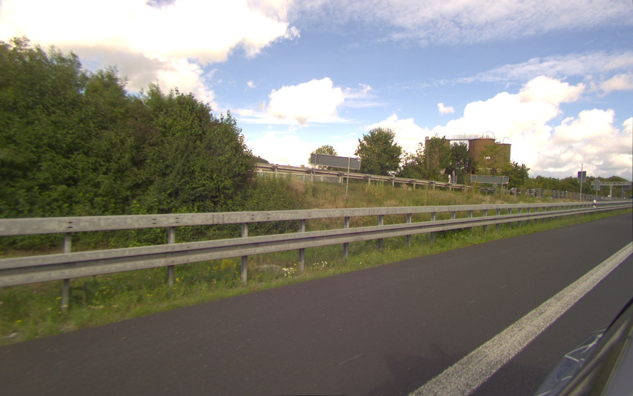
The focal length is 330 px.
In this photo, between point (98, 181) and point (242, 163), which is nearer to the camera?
point (98, 181)

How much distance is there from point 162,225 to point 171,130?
15.6 feet

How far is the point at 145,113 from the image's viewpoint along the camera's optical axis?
9106 mm

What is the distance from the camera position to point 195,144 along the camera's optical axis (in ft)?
30.6

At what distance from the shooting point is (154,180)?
8.30 metres

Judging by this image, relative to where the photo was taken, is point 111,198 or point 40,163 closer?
point 40,163

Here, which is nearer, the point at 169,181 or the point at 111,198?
the point at 111,198

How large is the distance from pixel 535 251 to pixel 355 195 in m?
8.28

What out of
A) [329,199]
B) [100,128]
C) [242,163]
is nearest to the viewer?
[100,128]

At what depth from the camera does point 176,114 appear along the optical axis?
30.4 feet

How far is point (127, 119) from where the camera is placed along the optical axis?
842cm

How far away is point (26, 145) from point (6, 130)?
1.35 feet

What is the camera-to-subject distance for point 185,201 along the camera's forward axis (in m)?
8.66

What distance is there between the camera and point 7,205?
6298 millimetres

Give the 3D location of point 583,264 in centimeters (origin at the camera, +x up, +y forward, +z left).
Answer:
(-148, 720, -598)

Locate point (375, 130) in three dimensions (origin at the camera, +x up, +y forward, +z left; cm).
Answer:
(781, 4168, -808)

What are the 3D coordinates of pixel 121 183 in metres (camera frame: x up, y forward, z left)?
(0.25, 7.76, 4.51)

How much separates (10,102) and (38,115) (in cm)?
54

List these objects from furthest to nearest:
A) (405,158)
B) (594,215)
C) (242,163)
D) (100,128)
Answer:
(405,158)
(594,215)
(242,163)
(100,128)

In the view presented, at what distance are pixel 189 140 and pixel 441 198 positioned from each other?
1397 centimetres

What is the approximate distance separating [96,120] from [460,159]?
54465 mm

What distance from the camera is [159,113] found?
928cm

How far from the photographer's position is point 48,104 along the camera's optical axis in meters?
7.03
